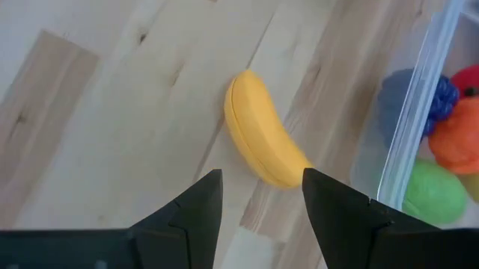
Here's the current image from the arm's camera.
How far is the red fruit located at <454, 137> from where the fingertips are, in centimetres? 15.1 centimetres
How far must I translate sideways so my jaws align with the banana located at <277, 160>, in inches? Right 0.5 inches
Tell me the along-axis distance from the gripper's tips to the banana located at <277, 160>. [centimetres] 5.1 centimetres
